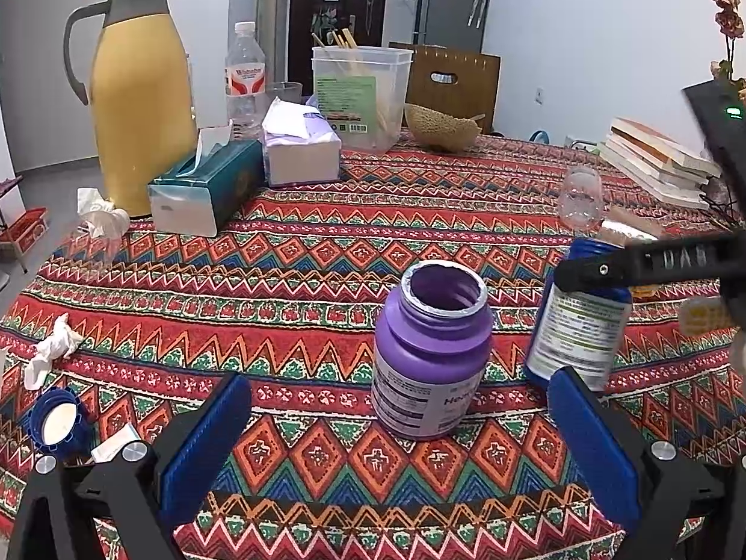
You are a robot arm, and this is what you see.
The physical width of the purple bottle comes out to 5.7 centimeters.
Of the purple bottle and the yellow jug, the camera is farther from the yellow jug.
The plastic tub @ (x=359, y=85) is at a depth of 53.9 centimeters.
